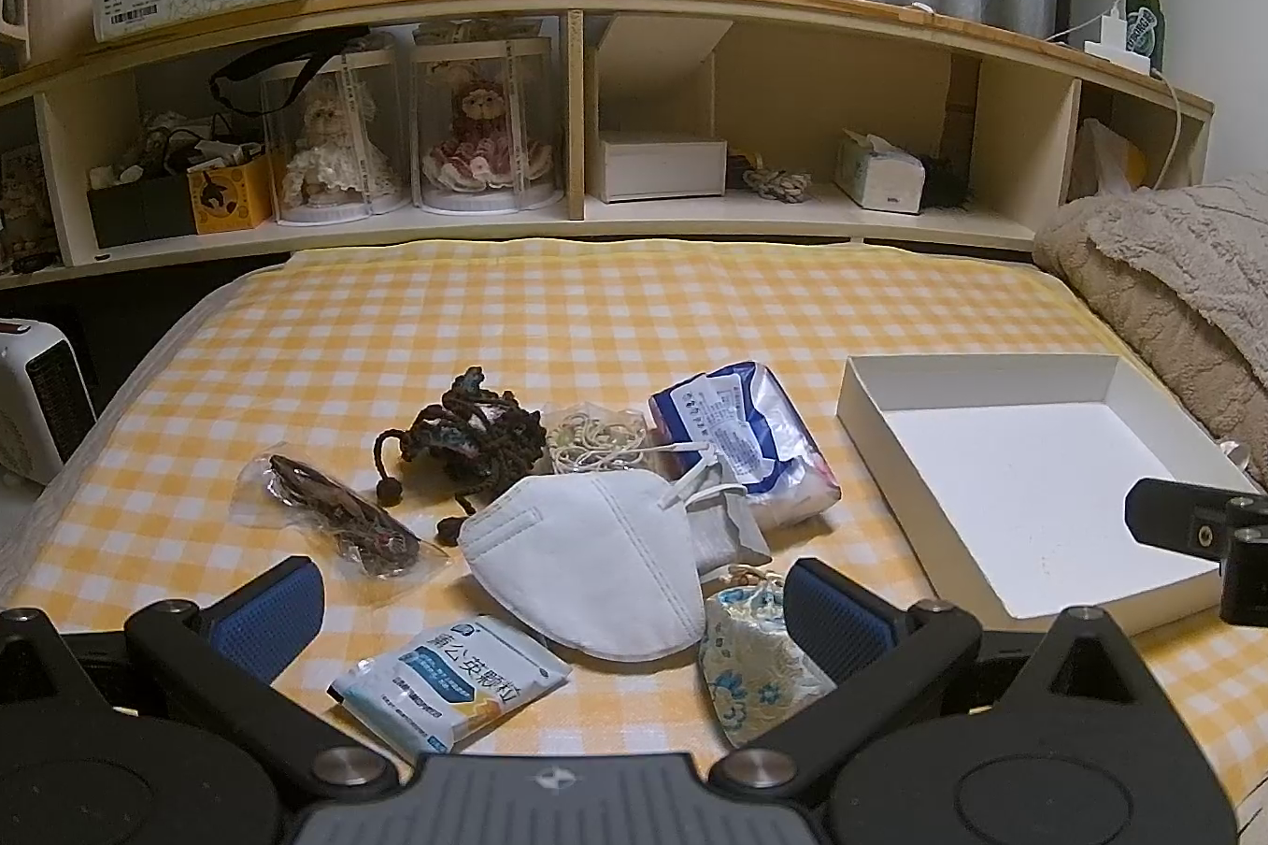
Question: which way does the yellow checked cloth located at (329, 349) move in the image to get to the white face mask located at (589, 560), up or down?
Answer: down

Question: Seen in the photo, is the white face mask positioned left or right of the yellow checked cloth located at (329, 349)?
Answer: right

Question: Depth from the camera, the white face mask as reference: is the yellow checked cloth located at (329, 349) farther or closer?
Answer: farther

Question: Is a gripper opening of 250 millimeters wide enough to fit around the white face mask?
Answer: yes

